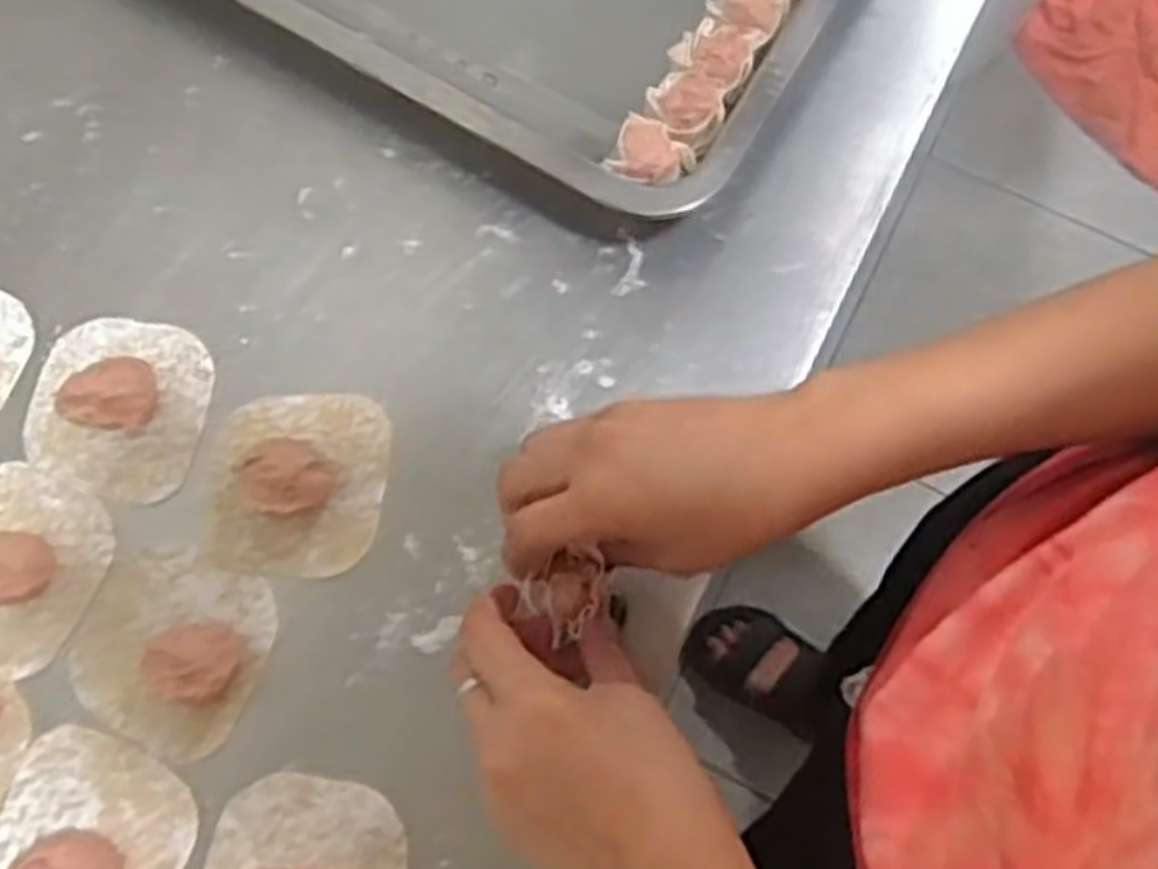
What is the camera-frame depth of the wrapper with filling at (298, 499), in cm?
46.3
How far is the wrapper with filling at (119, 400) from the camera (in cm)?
47.3
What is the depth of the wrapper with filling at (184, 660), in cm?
44.2
